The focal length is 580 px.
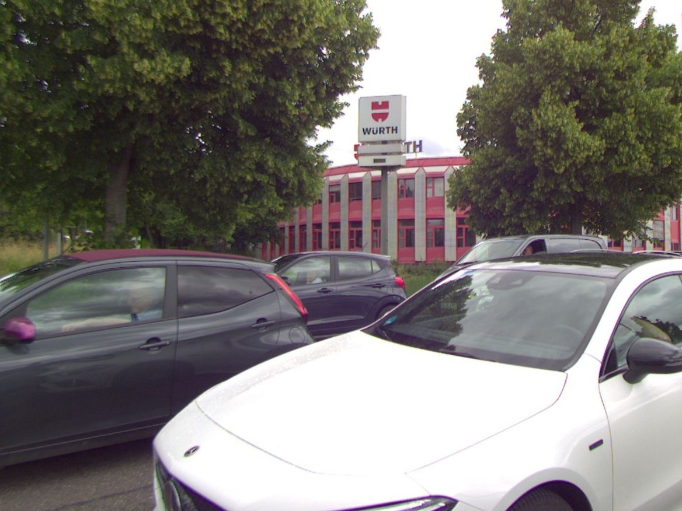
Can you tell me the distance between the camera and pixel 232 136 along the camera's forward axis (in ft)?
38.7

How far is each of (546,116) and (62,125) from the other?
11803 mm

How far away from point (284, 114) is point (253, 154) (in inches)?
37.3

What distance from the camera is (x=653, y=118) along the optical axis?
16.1 metres

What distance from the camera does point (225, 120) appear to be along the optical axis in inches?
457

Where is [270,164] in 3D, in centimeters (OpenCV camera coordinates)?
(-138, -177, 1189)

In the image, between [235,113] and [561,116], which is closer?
[235,113]

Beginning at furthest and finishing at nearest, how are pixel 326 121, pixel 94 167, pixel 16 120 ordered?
pixel 326 121
pixel 94 167
pixel 16 120

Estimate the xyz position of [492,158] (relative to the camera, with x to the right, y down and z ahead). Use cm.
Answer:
(500, -308, 1856)

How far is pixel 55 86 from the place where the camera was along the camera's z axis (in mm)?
11052

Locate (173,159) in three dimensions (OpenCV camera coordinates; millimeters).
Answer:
(-3215, -1804, 11651)

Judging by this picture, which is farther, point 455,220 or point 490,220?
point 455,220

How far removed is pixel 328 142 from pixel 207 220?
3.61 meters

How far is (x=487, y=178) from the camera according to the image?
19.5 meters

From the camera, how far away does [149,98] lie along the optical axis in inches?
379

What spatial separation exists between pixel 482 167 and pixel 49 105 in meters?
12.6

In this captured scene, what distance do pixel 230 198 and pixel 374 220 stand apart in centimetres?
2916

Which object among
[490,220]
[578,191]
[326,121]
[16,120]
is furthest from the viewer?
[490,220]

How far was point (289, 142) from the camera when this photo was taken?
13067 millimetres

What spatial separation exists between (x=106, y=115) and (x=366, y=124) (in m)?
17.0

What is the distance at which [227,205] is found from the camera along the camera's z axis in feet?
47.7

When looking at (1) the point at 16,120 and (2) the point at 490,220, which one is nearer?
(1) the point at 16,120

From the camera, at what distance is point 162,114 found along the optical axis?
11114 millimetres
